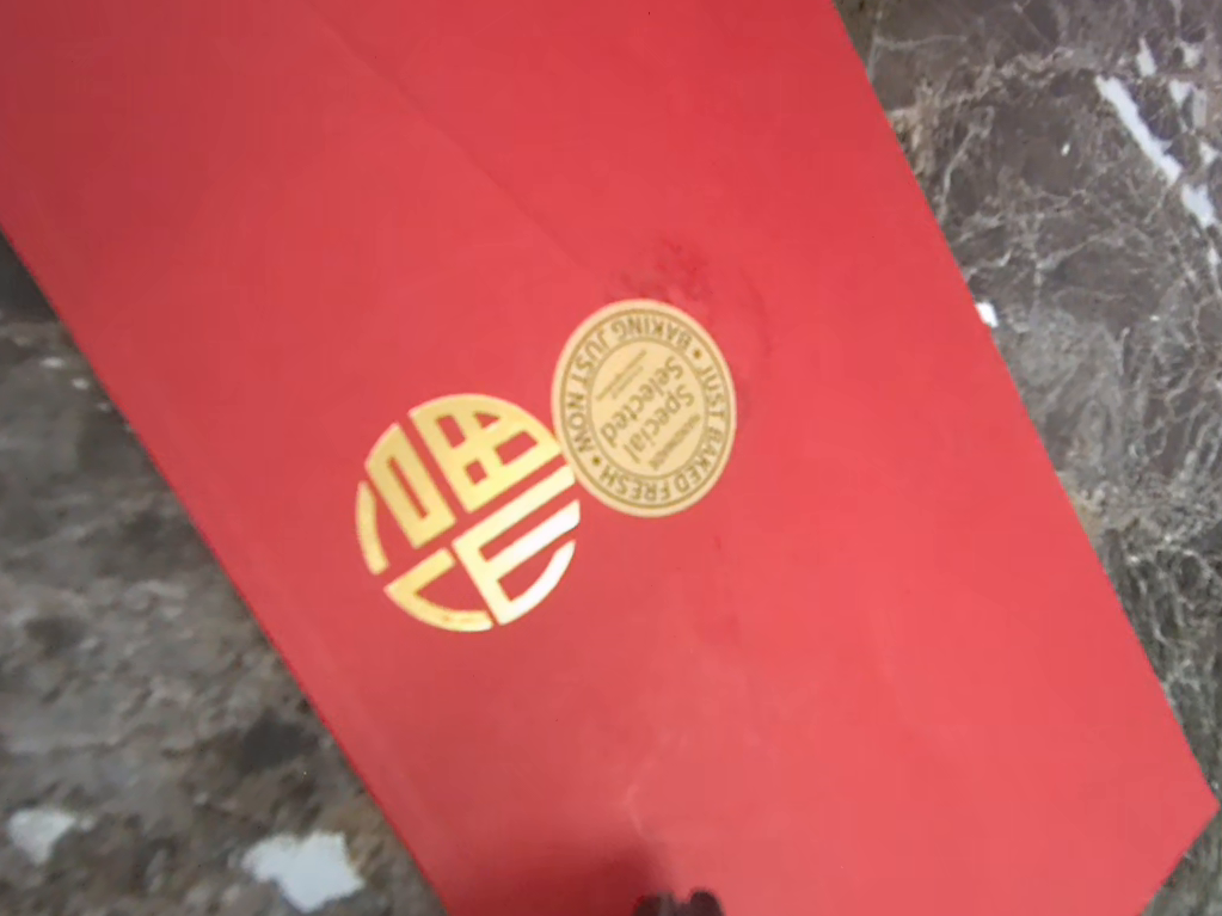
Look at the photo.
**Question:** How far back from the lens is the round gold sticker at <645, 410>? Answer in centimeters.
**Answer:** 10.3 centimeters

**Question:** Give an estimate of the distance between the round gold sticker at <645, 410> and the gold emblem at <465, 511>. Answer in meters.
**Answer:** 0.026 meters

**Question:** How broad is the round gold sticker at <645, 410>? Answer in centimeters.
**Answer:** 2.4 centimeters

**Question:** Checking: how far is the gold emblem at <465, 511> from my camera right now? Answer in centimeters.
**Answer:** 9.2 centimeters

